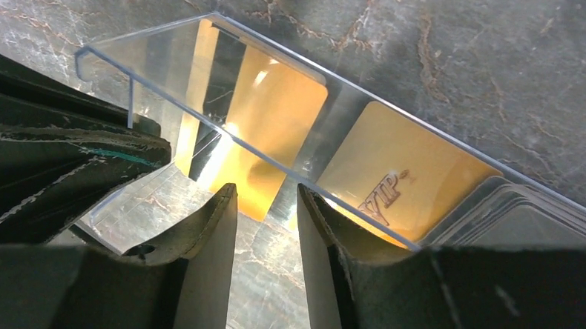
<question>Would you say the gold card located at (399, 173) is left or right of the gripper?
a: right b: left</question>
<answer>a</answer>
